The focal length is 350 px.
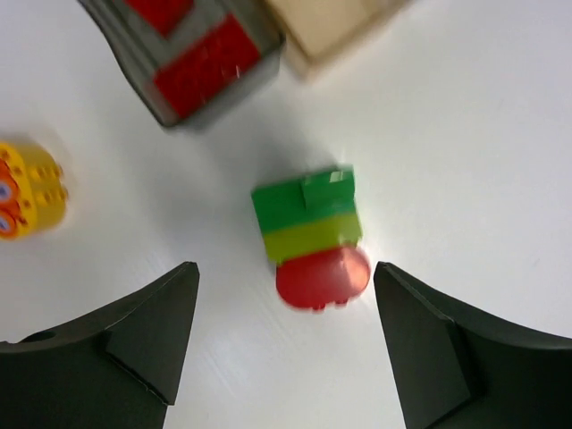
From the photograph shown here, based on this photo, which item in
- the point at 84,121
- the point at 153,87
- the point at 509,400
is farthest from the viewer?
the point at 84,121

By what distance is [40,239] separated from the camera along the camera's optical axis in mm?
253

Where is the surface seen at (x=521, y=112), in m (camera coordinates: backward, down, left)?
(-0.252, -0.077, -0.166)

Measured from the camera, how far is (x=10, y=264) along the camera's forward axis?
0.254m

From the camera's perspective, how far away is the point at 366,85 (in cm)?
24.6

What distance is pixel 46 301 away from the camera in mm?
259

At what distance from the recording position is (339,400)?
0.280 m

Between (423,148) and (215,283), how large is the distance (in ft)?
0.595

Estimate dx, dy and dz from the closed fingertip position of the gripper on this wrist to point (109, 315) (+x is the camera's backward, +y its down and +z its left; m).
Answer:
(0.060, 0.003, 0.044)

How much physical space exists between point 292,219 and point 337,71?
10.9 centimetres

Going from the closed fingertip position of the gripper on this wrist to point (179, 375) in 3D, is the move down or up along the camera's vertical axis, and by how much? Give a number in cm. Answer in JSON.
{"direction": "down", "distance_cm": 3.4}

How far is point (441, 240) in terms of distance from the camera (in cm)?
26.4

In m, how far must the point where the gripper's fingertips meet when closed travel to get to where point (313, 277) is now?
0.085

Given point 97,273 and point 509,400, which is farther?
point 97,273

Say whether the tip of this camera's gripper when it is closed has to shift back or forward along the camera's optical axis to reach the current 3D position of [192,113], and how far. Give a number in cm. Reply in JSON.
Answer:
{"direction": "forward", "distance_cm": 3.3}

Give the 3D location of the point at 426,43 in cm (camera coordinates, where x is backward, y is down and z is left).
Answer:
(-24.3, -12.2, -9.4)

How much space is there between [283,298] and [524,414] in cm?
17.9

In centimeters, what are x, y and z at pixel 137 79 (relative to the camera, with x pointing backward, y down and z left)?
(-18.7, -7.4, 8.3)

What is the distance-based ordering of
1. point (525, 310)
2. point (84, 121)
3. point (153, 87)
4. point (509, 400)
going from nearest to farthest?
point (509, 400)
point (153, 87)
point (84, 121)
point (525, 310)

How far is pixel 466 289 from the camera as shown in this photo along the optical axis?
0.886 feet

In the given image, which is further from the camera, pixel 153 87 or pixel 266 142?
pixel 266 142

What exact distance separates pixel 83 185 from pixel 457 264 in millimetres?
281

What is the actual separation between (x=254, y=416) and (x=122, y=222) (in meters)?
0.182

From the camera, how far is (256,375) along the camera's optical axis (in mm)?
274

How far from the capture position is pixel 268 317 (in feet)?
0.878

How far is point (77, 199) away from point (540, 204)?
0.341m

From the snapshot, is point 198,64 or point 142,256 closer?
point 198,64
